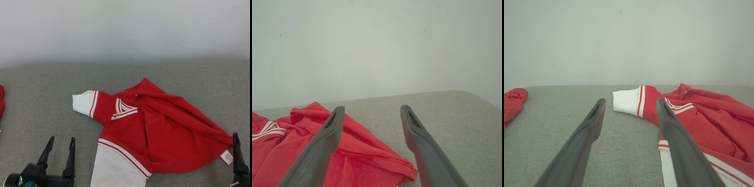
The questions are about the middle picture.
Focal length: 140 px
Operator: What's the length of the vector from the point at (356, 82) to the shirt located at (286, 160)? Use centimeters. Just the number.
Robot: 43.4
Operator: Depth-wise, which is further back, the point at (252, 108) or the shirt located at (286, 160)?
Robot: point at (252, 108)
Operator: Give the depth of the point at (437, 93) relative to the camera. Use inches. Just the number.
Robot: 19.2
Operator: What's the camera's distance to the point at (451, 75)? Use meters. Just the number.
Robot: 0.613
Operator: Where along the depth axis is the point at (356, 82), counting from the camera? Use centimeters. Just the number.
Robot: 62.8
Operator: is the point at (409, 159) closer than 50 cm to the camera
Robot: Yes
